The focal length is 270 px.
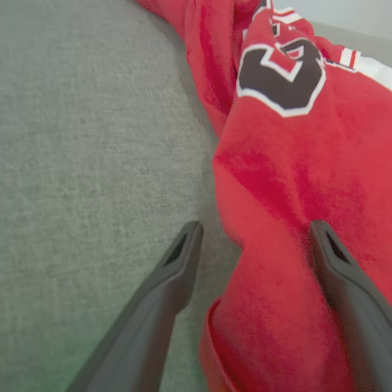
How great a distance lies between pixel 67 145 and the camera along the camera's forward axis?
0.13 meters

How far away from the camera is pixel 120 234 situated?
10.9 cm

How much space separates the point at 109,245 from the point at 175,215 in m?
0.03

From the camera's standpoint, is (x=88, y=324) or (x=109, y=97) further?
(x=109, y=97)

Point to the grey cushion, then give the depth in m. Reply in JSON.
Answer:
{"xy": [10, 163], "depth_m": 0.122}

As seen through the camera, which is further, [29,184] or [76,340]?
[29,184]

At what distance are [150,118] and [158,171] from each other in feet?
0.12

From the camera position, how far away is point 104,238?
0.352 ft

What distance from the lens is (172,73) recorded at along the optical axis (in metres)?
0.17

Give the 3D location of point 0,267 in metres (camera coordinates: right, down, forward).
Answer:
(-0.063, 0.023, 0.099)

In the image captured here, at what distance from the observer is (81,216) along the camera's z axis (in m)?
0.11

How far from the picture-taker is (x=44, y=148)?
5.05 inches

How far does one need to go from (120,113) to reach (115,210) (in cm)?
6.0

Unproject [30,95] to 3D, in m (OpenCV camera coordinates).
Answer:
(-0.082, -0.051, 0.148)

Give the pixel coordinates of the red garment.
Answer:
[336,180]

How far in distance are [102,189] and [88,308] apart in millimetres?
46

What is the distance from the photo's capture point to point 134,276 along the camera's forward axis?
10.1 cm

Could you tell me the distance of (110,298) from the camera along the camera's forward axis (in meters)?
0.10

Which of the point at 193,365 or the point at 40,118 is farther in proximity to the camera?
the point at 40,118
